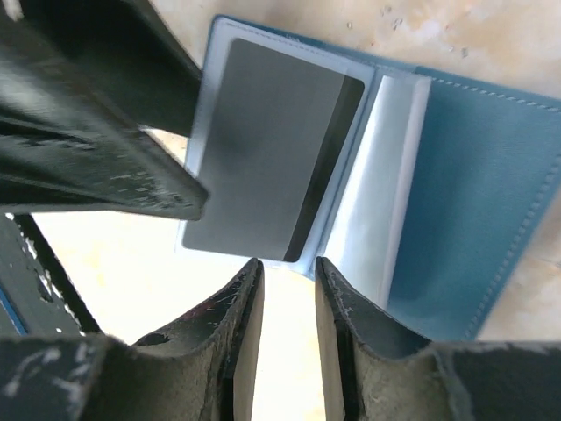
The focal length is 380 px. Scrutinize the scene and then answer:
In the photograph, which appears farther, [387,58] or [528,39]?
[387,58]

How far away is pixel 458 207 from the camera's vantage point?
0.146m

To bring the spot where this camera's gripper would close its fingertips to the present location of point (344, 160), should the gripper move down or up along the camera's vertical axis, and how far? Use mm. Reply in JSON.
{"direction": "up", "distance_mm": 42}

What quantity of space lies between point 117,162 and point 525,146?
5.34 inches

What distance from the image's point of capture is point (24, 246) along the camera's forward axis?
290 mm

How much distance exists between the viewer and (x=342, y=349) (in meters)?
0.073

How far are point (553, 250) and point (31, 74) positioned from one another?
6.78 inches

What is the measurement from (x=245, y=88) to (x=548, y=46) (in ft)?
0.351

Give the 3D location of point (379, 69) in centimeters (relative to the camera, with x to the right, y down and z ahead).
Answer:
(3.9, -5.5, 14.7)

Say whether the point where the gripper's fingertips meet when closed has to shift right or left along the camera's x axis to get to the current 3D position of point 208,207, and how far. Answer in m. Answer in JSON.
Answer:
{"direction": "left", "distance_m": 0.033}

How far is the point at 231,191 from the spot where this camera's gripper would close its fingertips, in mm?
38

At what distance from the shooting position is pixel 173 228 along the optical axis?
0.221 metres

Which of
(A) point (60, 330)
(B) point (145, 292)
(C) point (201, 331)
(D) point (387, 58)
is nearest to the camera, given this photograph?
(C) point (201, 331)

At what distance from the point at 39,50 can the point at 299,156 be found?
9.3 cm

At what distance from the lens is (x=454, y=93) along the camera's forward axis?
0.139 m

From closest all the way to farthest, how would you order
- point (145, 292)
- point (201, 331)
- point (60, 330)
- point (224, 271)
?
point (201, 331), point (224, 271), point (145, 292), point (60, 330)

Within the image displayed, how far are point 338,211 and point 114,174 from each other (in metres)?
0.094

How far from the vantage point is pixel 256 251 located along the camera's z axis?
6.75 inches

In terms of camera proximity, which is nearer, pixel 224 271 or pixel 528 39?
pixel 528 39

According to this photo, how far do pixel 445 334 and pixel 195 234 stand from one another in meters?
0.115

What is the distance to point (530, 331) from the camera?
0.146 meters

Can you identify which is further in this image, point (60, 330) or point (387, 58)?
point (60, 330)

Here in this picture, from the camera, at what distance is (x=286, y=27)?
166 mm

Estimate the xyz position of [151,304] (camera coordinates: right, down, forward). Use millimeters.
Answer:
(-81, 60, 243)

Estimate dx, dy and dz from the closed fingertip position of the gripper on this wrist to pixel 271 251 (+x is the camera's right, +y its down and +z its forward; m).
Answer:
(-0.008, -0.003, 0.024)

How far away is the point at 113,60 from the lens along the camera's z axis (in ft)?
0.441

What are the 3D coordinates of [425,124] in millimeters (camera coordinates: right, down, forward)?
(57, -34, 146)
